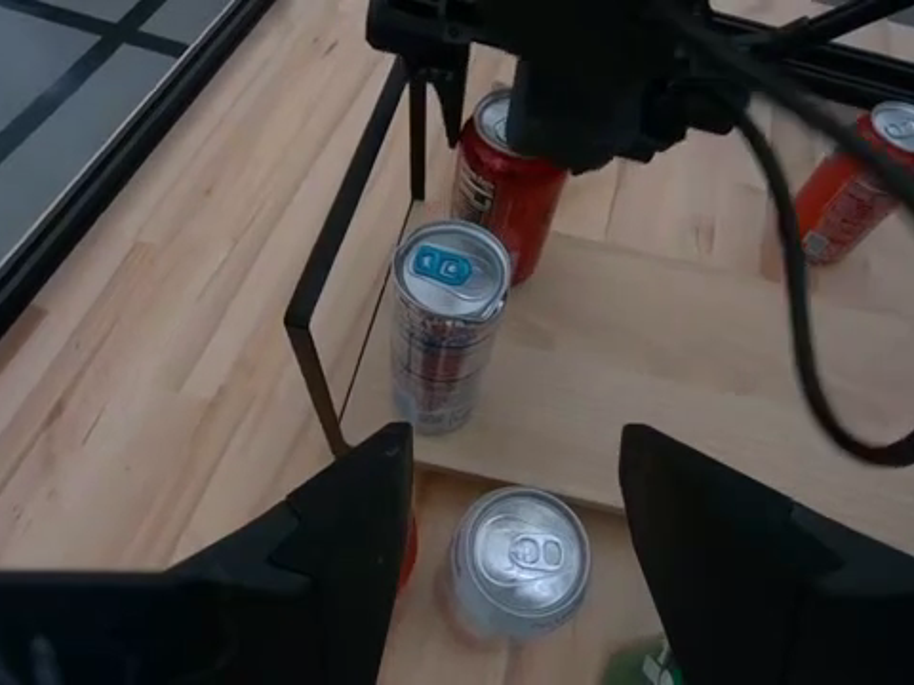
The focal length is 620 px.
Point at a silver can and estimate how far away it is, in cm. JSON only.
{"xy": [450, 259], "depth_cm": 27.1}
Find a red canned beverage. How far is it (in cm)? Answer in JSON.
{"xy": [505, 183], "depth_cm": 33.3}
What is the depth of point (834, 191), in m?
0.481
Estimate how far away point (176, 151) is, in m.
0.524
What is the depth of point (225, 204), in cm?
50.1
